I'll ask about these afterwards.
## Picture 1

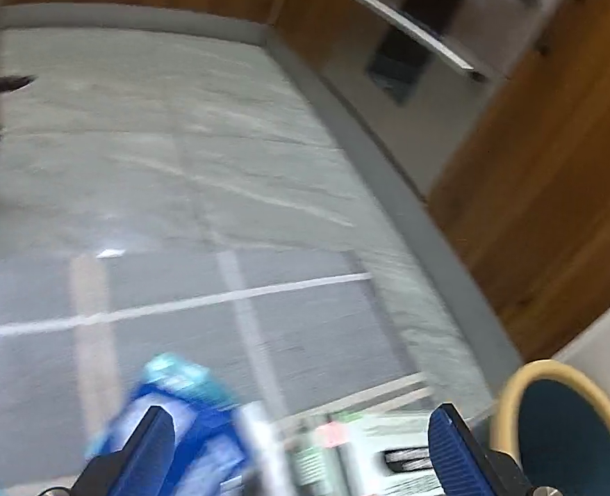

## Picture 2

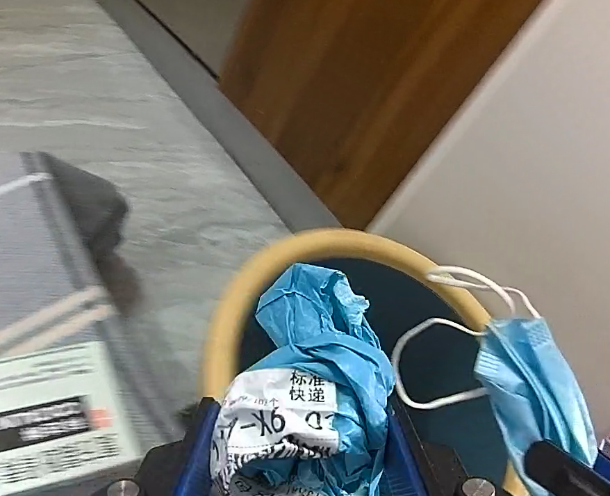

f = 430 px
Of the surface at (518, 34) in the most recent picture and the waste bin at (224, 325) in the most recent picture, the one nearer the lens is the waste bin at (224, 325) in the most recent picture.
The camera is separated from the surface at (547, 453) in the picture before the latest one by 45.1 centimeters.
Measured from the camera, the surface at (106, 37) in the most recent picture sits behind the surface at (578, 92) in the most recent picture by 64.5 centimeters.
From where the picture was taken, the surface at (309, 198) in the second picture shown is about 64.0 centimeters away.
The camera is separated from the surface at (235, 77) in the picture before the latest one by 126.1 centimeters.
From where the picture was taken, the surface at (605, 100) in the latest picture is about 24.3 centimeters away.
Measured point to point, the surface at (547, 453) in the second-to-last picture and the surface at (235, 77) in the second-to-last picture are 125.7 centimeters apart.
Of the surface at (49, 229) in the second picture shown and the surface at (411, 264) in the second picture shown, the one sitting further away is the surface at (411, 264) in the second picture shown.
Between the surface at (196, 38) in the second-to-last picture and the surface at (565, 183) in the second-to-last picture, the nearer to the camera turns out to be the surface at (565, 183) in the second-to-last picture.
